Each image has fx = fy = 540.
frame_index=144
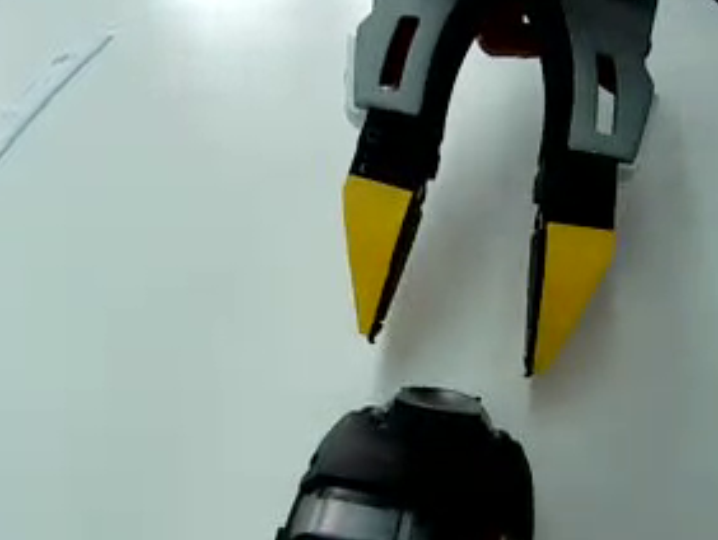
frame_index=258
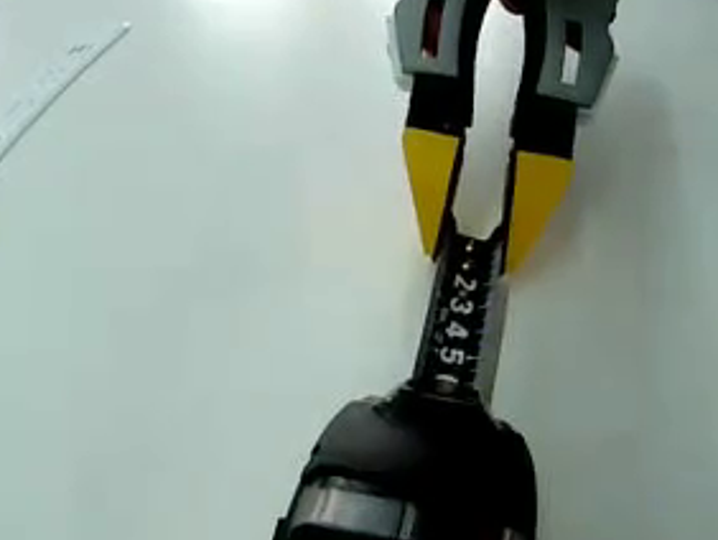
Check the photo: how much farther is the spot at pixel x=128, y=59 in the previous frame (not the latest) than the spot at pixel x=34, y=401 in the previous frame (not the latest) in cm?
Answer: 18.1 cm
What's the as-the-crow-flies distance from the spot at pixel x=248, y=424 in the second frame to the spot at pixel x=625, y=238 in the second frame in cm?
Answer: 17.8 cm
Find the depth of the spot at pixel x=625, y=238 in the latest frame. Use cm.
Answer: 22.4 cm
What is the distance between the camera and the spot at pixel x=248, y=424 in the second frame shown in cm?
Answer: 18.1 cm
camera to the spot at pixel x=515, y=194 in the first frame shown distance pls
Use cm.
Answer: 24.3 cm
